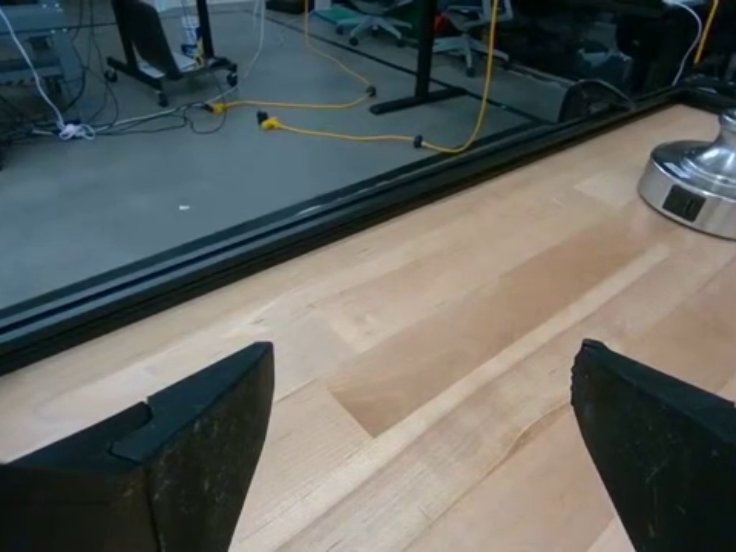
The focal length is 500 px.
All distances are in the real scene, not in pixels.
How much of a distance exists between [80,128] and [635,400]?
279.7 centimetres

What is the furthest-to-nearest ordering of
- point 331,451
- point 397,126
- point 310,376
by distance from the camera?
point 397,126, point 310,376, point 331,451

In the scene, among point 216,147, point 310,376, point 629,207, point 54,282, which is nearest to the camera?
point 310,376

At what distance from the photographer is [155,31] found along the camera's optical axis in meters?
2.536

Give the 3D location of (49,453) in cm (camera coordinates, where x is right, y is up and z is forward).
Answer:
(-3.9, -2.2, 6.1)

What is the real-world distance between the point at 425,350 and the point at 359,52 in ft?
12.166

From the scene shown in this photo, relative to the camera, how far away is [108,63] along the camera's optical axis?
9.494 ft

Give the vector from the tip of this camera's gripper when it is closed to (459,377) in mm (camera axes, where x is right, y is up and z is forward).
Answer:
(38, -37, 167)

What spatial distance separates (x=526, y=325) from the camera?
310 millimetres

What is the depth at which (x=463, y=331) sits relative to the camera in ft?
0.999

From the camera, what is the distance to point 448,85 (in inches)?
123.69

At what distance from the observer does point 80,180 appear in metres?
2.052

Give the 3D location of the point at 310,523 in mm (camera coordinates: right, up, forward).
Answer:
(-25, -106, 211)

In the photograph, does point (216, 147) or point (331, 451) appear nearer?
point (331, 451)

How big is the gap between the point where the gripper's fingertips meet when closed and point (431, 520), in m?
0.136

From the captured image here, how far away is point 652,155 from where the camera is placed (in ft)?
1.454

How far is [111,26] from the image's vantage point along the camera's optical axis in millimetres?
3065

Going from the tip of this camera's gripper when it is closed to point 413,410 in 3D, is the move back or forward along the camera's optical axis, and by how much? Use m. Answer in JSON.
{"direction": "forward", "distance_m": 0.149}

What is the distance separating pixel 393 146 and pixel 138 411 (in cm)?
246.0

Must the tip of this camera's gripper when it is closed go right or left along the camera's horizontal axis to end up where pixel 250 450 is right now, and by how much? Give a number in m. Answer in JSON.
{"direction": "left", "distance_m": 0.035}

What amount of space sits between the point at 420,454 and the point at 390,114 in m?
2.698

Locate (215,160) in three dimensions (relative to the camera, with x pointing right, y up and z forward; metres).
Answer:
(-0.680, 0.516, 2.233)

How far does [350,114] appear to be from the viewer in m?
2.719

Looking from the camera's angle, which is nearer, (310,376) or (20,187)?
(310,376)

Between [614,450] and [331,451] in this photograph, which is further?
[331,451]

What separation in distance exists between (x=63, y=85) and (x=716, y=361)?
301.6cm

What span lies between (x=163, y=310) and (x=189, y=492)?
0.261 m
